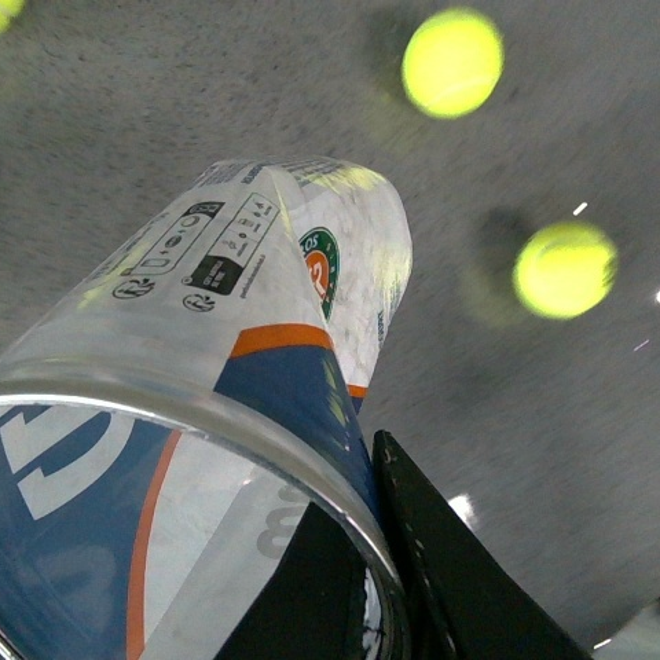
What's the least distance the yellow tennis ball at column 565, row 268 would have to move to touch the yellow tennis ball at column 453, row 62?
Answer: 4 inches.
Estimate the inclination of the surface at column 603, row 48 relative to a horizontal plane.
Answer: 0°.
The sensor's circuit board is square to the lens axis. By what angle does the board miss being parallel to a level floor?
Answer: 24°.
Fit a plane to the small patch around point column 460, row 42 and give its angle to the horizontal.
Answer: 36°.
